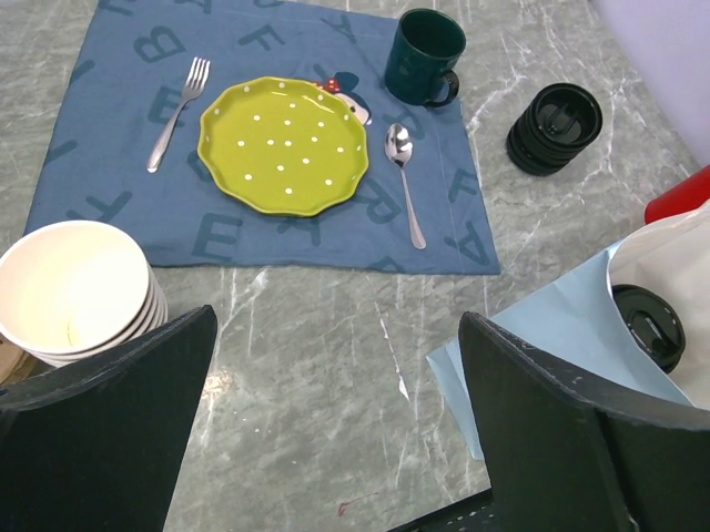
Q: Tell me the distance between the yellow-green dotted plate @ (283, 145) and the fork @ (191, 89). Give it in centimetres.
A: 13.6 cm
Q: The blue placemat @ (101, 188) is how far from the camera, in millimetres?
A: 448 mm
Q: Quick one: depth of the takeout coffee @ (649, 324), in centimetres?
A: 38.2 cm
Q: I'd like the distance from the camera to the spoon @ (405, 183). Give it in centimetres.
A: 53.7 cm
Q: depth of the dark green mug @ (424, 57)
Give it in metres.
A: 0.521 m
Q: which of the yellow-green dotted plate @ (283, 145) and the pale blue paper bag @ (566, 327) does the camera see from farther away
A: The yellow-green dotted plate
